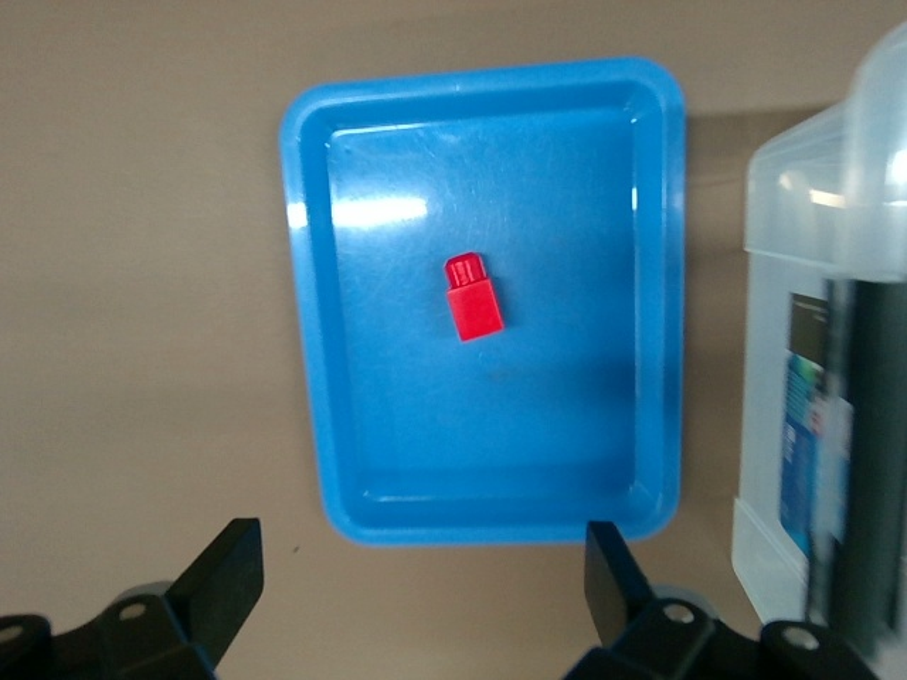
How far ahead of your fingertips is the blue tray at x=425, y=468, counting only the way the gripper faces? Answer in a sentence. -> Looking down the gripper's axis, the fingertips are behind the blue tray at x=425, y=468 by 0.263 metres.
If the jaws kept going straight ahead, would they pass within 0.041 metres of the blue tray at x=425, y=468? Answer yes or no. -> no
